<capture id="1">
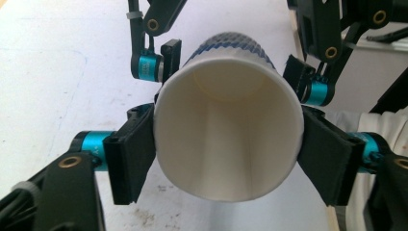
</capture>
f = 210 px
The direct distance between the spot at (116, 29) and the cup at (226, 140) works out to 29.7 cm.
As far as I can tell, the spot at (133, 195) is 7.6 cm from the camera.
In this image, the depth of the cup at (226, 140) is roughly 12.9 cm.
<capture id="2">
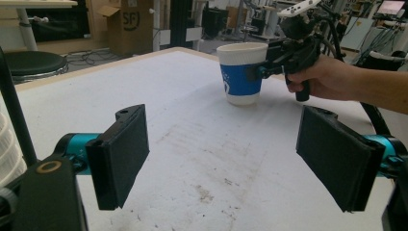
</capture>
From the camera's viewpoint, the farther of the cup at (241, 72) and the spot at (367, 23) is the spot at (367, 23).
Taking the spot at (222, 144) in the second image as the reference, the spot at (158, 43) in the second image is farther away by 189.4 cm.
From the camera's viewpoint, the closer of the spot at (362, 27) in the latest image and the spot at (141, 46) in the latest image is the spot at (141, 46) in the latest image.
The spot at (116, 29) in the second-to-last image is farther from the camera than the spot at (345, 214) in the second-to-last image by 7.1 cm.
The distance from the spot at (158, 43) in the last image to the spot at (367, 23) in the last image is 435.2 cm.
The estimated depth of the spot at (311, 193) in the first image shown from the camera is 20.6 cm.
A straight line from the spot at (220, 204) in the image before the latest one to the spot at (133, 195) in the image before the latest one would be 14.7 cm long.
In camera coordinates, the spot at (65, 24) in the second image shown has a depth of 220.4 cm.
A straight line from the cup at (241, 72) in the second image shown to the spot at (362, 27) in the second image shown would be 526.0 cm long.
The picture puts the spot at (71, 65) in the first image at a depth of 29.9 cm.
